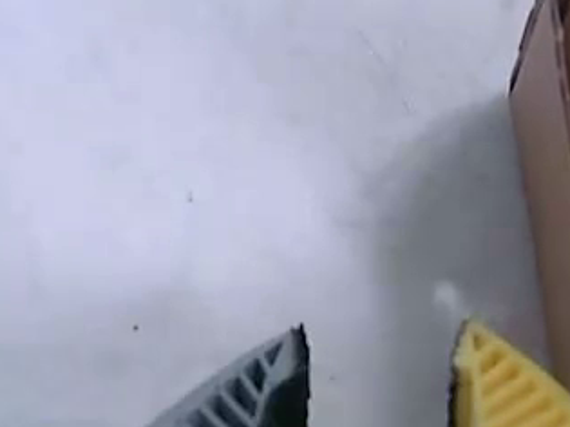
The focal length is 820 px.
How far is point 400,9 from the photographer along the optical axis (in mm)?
158

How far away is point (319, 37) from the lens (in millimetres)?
159

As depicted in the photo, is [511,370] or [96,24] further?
[96,24]

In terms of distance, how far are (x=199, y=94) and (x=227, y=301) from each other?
0.040 m

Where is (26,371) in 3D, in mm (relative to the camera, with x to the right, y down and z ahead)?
(-46, 29, 153)

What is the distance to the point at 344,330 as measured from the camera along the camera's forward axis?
150 millimetres

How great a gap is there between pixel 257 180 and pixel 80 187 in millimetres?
33

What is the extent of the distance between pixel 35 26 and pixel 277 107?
0.049 m

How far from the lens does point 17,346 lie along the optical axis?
0.506 feet

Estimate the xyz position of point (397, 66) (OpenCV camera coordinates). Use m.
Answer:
(0.021, -0.028, 0.157)

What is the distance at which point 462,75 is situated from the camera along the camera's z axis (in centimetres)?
15.5

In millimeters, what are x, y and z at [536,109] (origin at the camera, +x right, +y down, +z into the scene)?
(40, -16, 127)

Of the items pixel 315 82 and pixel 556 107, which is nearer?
pixel 556 107

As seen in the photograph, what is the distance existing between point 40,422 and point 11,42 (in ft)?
0.235

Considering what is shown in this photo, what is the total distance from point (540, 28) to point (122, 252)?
0.084m

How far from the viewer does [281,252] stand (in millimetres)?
153

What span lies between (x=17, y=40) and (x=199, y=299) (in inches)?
2.41

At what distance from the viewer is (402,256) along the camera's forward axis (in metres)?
0.151

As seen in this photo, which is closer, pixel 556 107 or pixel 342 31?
pixel 556 107

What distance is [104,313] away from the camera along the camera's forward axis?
0.504ft

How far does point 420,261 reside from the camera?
150 mm
